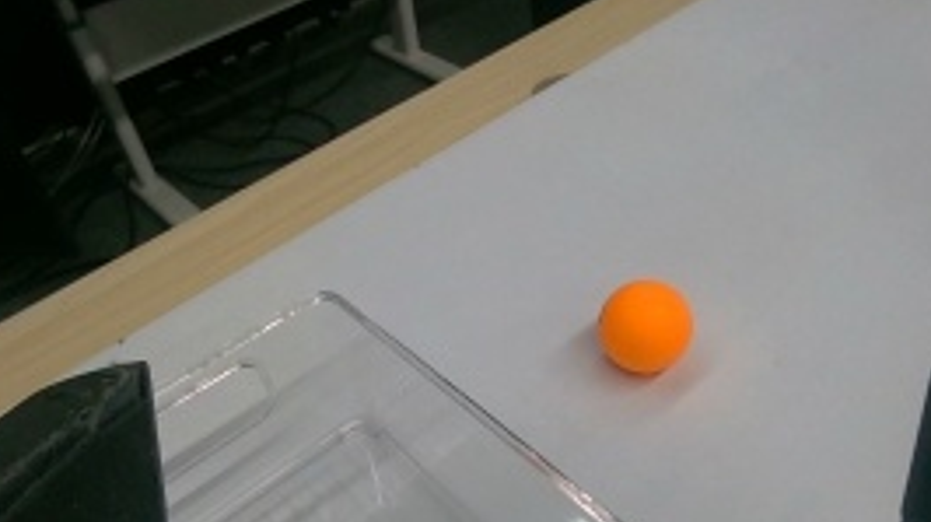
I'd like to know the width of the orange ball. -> The orange ball: about 1.5 inches.
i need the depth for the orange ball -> 12.6 inches.
